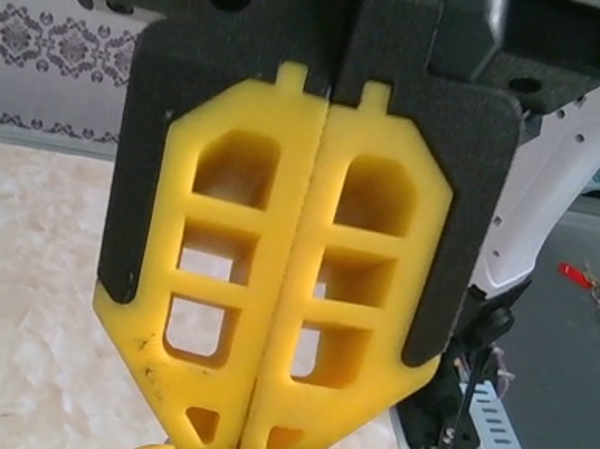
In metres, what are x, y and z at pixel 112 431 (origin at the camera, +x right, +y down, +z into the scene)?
(-0.140, 0.154, 0.437)

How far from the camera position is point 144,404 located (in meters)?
0.463

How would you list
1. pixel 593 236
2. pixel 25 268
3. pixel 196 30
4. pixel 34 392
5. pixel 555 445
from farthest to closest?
pixel 593 236 > pixel 555 445 > pixel 25 268 > pixel 34 392 > pixel 196 30

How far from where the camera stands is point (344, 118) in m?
0.082

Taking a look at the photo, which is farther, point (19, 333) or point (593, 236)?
point (593, 236)

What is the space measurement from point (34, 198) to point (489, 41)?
1.865 ft

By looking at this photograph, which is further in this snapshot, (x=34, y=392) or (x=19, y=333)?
(x=19, y=333)

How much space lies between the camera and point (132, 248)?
0.082 m

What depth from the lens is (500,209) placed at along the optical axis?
0.440m

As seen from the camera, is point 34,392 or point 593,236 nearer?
point 34,392

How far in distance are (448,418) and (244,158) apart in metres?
0.516

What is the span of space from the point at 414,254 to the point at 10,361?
44.3 cm

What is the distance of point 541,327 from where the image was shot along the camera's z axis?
715 millimetres

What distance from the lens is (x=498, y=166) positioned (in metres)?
0.085

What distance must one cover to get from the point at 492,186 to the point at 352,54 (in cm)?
2.6

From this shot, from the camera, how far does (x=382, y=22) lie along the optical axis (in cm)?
8.0

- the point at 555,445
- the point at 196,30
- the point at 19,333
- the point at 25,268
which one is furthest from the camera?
the point at 555,445

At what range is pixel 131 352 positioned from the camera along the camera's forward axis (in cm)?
8.5

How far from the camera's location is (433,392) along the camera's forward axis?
1.829 ft

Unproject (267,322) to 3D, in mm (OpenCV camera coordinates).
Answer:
(-5, 14, 86)

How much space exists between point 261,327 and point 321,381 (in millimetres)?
14

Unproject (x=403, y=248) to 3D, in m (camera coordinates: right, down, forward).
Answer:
(0.014, 0.003, 0.086)

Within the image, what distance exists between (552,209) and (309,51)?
0.383 meters
